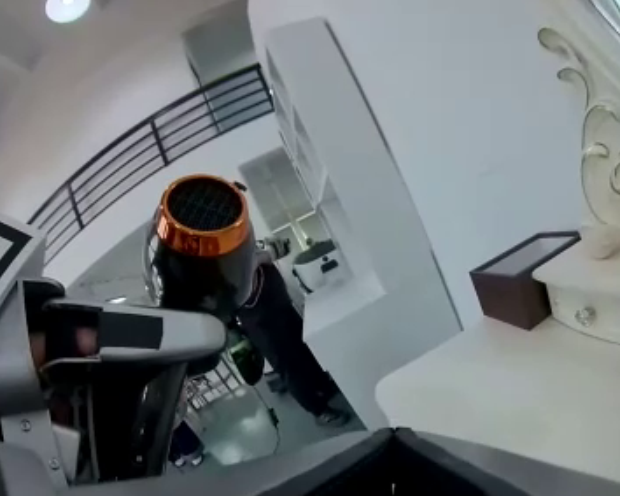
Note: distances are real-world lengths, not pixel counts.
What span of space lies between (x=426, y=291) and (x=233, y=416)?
241.9 centimetres

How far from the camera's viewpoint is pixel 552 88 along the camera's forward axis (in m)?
0.263

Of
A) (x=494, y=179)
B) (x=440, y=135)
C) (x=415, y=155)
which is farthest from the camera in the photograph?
(x=415, y=155)

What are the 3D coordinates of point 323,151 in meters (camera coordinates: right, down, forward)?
(0.035, -0.334, 0.933)

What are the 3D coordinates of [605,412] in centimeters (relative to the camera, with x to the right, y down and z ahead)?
(25.8, 14.3, 10.7)

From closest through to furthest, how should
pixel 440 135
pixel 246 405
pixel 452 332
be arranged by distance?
pixel 440 135, pixel 452 332, pixel 246 405

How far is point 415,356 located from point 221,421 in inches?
94.88

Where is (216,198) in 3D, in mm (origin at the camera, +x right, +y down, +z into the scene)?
(-58, -31, 172)

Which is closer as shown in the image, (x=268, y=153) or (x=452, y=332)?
(x=452, y=332)

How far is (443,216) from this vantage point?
29.73 inches

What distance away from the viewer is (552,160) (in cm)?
31.2

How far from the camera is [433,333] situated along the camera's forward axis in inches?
36.31

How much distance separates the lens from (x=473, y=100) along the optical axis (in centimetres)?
44.4

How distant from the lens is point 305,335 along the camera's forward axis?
3.132 feet

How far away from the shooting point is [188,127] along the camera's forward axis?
3.185m

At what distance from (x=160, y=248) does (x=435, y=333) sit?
3.322ft

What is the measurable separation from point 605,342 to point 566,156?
0.293 metres

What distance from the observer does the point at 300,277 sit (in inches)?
93.26

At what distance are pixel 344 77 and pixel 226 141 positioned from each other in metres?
2.546

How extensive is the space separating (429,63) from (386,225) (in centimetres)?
53.5

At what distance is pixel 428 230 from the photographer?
0.893 m

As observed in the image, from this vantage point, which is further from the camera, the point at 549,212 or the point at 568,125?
the point at 549,212

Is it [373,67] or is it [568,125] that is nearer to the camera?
[568,125]
